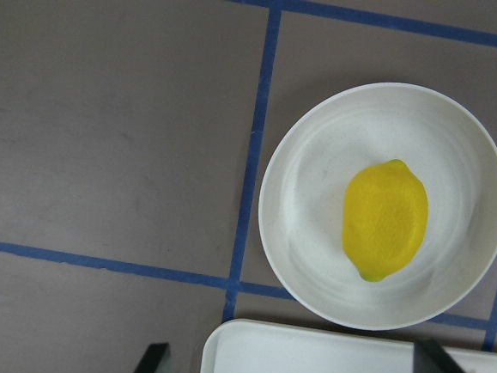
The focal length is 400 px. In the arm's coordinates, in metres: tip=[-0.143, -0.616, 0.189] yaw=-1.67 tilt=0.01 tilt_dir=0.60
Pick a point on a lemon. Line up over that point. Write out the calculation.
Lemon: at (384, 220)
Spot straight below the gripper: (276, 255)
Error right in the image: about 0.076 m
Error up in the image: about 0.033 m
Image right, in the arm's axes = (cos(yaw), sin(yaw)) = (cos(-1.67), sin(-1.67)) = (-0.099, -0.995)
Image up, in the arm's axes = (-sin(yaw), cos(yaw)) = (0.995, -0.099)
Move = error right * image right + error up * image up = 0.076 * (-0.099, -0.995) + 0.033 * (0.995, -0.099) = (0.025, -0.079) m
Goal = tip + move = (-0.143, -0.616) + (0.025, -0.079) = (-0.118, -0.695) m
Length of the move = sqrt(0.025^2 + (-0.079)^2) = 0.083 m
Lined up to begin with (within 0.02 m)? 0.083 >= 0.02, so no
